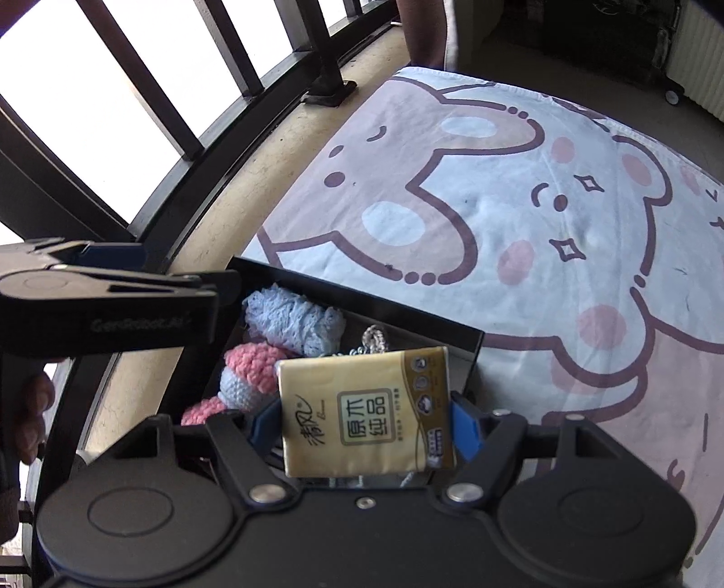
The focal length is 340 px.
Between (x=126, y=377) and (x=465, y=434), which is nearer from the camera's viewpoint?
(x=465, y=434)

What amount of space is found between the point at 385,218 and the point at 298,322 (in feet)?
0.449

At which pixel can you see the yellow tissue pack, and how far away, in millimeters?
(364, 413), 122 millimeters

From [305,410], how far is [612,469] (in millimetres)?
104

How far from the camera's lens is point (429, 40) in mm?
395

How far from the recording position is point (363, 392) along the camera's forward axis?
12.4 cm

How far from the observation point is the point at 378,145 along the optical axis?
1.152 ft

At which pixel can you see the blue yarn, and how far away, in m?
[293, 319], 0.237 m

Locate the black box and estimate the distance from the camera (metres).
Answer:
(470,337), 0.195 metres

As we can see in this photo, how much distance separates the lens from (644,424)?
192 millimetres

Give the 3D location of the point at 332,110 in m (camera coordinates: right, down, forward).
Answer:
(-0.062, -0.341, 0.486)

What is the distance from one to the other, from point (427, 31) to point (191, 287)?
0.523m

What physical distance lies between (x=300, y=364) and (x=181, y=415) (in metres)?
0.171

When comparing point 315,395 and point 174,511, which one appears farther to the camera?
point 315,395

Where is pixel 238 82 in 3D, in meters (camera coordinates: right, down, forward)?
(-0.175, -0.308, 0.346)

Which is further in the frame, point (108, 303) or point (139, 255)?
point (139, 255)

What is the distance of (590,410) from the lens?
8.21 inches

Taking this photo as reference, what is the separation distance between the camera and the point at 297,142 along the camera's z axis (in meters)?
0.466

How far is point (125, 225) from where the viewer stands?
31.1 cm

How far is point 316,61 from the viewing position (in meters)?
0.413
